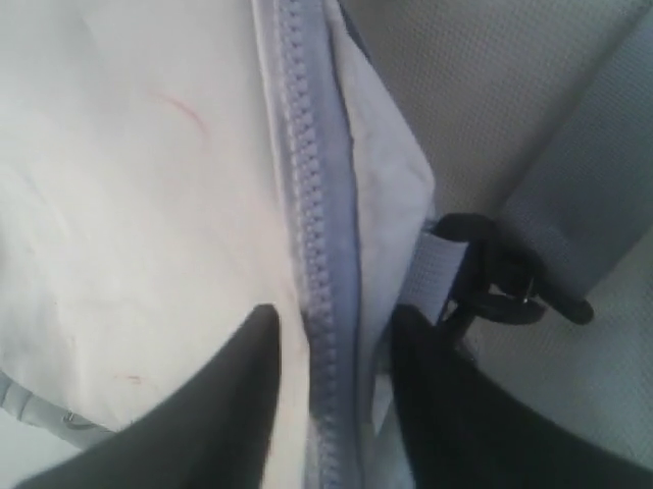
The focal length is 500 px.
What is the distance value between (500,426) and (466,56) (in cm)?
13.5

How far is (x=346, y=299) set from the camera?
0.113 meters

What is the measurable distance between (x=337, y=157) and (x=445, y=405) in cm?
5.6

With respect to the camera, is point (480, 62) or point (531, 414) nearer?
point (531, 414)

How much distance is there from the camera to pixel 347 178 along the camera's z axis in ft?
0.365

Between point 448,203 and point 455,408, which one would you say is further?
point 448,203

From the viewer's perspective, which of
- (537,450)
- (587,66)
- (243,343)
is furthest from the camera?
(587,66)

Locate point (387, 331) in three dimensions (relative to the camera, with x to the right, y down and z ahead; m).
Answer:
(0.014, 0.026, 0.117)

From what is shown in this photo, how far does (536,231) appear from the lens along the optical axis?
0.171 m

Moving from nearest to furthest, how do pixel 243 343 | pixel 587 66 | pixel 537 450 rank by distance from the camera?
pixel 537 450 → pixel 243 343 → pixel 587 66

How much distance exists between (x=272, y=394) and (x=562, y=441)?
0.191ft

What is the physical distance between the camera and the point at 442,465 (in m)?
0.072

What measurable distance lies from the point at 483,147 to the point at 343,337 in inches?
3.89

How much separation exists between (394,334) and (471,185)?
9.4 cm

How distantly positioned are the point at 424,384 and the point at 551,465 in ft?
0.087

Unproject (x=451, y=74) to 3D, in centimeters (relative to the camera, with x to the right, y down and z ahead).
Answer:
(4.4, -5.1, 17.8)

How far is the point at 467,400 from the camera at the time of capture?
0.259 feet

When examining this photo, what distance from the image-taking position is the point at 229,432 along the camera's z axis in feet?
0.241

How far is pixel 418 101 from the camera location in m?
0.187

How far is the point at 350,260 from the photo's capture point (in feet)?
0.370

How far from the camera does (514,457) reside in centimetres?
6.3

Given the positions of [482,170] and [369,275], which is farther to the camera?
[482,170]

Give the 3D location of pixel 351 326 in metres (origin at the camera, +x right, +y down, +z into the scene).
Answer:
(0.006, 0.024, 0.114)
